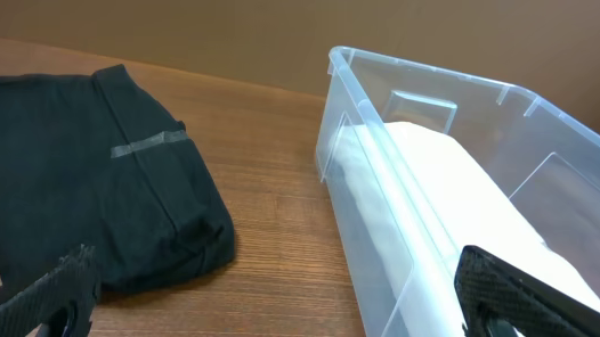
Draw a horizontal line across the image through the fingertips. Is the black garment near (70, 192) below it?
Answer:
no
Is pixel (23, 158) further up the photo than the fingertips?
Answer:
yes
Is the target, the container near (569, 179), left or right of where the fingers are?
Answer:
right
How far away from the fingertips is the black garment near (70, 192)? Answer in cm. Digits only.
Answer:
23.8
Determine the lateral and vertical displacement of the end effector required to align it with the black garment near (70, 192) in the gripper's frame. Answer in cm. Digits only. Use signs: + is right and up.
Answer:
(-15.7, -8.9)
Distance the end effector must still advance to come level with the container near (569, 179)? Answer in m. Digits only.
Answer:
0.256
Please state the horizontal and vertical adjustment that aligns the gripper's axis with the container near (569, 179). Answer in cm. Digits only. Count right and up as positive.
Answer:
(30.6, -14.2)
